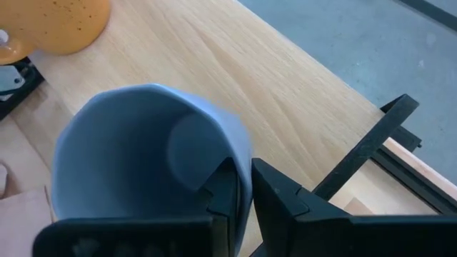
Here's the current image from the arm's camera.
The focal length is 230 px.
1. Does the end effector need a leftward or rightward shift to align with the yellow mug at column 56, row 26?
Left.
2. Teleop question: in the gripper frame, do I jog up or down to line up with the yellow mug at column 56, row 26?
Up.
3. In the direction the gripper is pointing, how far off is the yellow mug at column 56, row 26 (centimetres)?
13.3 centimetres.
